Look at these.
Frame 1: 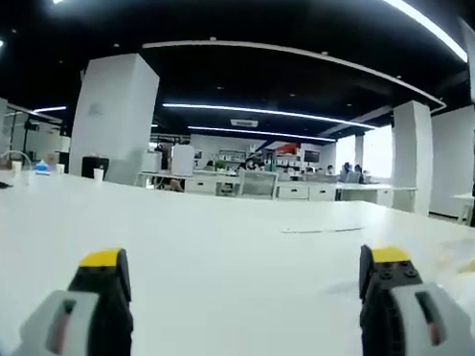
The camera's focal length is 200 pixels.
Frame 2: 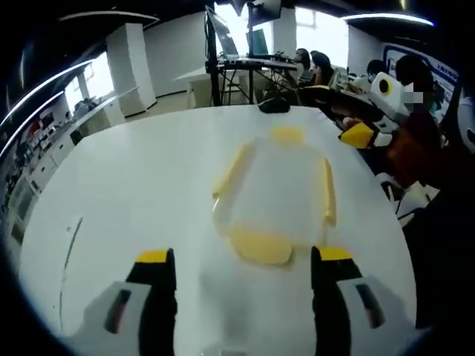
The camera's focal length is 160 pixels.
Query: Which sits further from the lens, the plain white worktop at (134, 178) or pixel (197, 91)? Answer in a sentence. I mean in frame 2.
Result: Of pixel (197, 91) and the plain white worktop at (134, 178), the camera is farther from pixel (197, 91).
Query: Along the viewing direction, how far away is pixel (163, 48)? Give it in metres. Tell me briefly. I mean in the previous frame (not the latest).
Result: The depth at pixel (163, 48) is 2.60 metres.
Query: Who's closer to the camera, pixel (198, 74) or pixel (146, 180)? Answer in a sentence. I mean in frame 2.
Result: Of pixel (198, 74) and pixel (146, 180), nearest the camera position is pixel (146, 180).
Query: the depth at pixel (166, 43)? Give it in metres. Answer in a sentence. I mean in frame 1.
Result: From where the picture was taken, pixel (166, 43) is about 2.43 metres away.
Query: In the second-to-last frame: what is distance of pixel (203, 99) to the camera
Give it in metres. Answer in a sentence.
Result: As far as I can tell, pixel (203, 99) is 4.67 metres from the camera.
